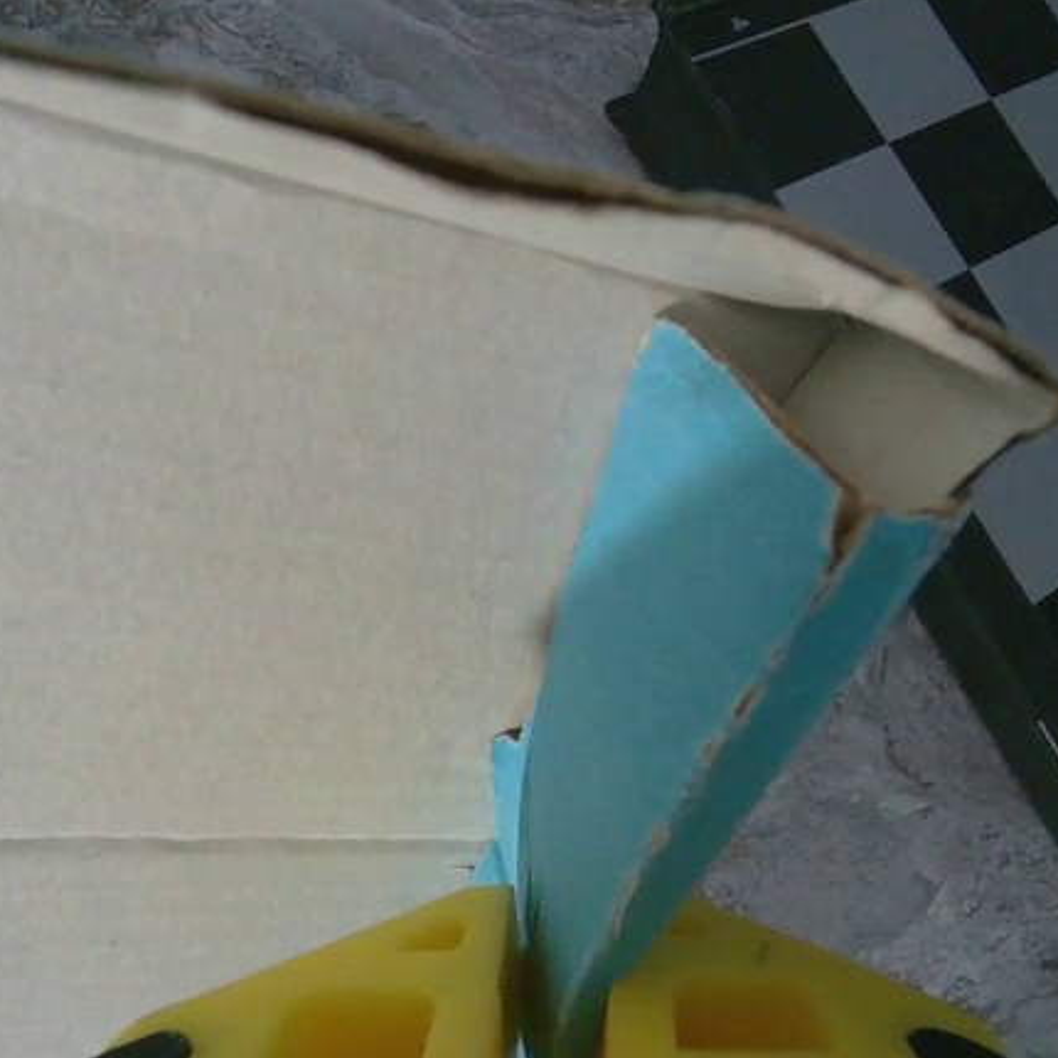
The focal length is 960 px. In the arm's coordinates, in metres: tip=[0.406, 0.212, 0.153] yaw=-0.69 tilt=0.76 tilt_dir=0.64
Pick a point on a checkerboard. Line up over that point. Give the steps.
Checkerboard: pixel (1022, 136)
Spot straight below the gripper: (548, 930)
Gap right in the picture ≈ 0.158 m
Gap up in the picture ≈ 0.194 m
Picture right, in the arm's axes = (cos(yaw), sin(yaw)) = (cos(-0.69), sin(-0.69)) = (0.771, -0.637)
Picture up, in the arm's axes = (-sin(yaw), cos(yaw)) = (0.637, 0.771)
Move = gap right × picture right + gap up × picture up = 0.158 × (0.771, -0.637) + 0.194 × (0.637, 0.771) = (0.245, 0.049) m
Goal = tip + move = (0.406, 0.212) + (0.245, 0.049) = (0.651, 0.261) m
Distance to move = √(0.245² + 0.049²) = 0.250 m
Lined up before moving (within 0.02 m)? 0.250 ≥ 0.02, so no
